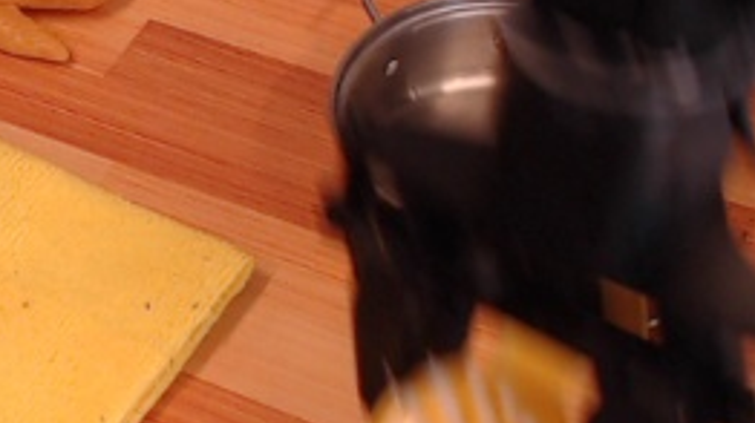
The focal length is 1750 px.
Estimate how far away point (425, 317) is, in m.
0.357
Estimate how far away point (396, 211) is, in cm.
34.6
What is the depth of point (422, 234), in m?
0.345
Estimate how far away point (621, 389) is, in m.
0.317
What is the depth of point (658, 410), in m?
0.313
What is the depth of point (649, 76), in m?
0.283
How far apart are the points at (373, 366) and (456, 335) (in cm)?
2.5
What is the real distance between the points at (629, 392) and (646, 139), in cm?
5.1
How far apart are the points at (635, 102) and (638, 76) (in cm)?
0.4
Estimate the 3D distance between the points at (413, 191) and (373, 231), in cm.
1.2
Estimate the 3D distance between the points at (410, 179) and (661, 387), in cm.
6.0
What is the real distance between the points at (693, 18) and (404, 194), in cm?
7.9
